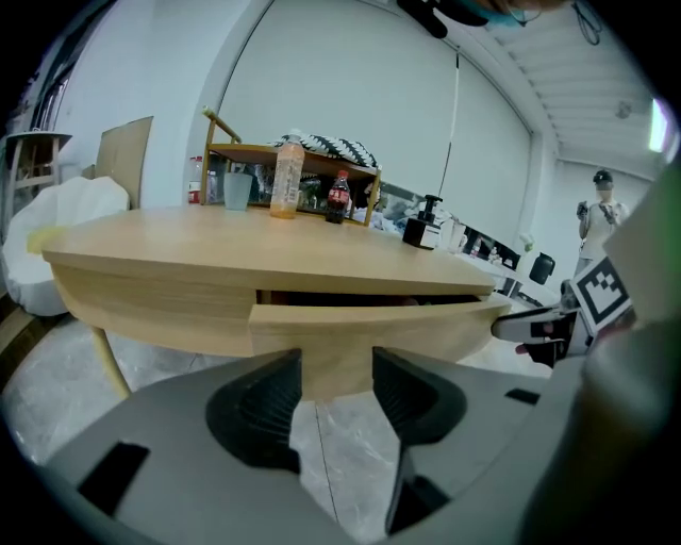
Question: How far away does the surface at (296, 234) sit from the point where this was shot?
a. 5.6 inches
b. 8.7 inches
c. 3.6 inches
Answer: b

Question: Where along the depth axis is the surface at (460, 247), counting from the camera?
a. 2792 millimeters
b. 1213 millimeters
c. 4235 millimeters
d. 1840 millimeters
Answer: b

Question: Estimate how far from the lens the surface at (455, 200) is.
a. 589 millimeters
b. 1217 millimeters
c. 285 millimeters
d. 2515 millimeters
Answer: b

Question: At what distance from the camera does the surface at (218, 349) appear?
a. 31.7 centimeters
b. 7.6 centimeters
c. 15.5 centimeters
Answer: c

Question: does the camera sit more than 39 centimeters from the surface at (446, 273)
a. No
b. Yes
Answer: a

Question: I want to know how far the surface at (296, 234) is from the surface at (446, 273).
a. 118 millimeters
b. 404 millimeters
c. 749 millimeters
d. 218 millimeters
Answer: d

